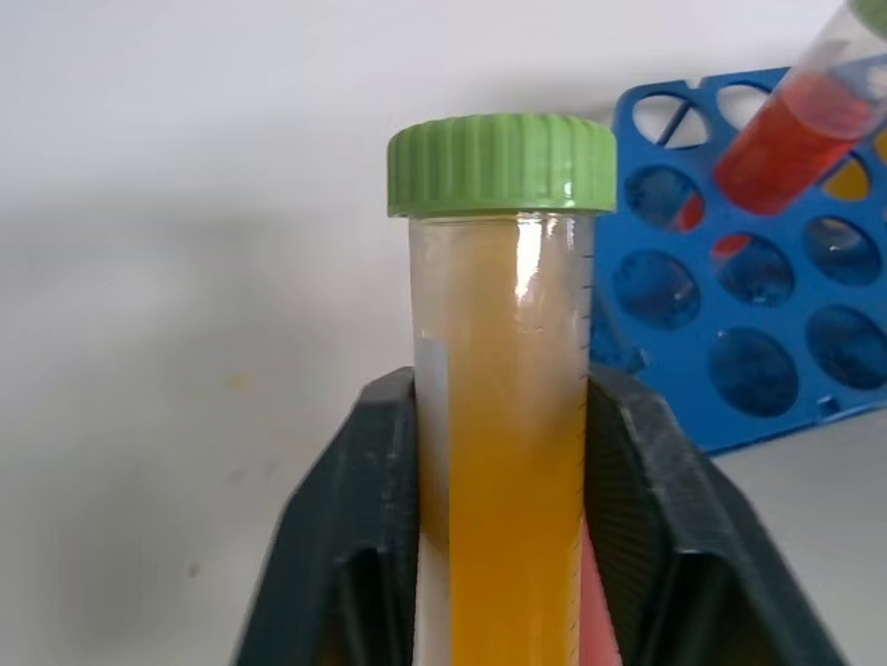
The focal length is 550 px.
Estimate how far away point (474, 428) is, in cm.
7.7
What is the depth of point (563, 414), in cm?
7.9
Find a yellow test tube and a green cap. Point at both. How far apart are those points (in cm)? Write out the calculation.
Yellow test tube: at (501, 193), depth ≈ 7.1 cm
Green cap: at (503, 160), depth ≈ 7.0 cm
Offset across the image ≈ 0.4 cm
Depth offset = 7.1 - 7.0 = 0.1 cm
Total distance = √(offset across the image² + depth offset²) = √(0.4² + 0.1²) = 0.4 cm
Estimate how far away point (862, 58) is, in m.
0.133
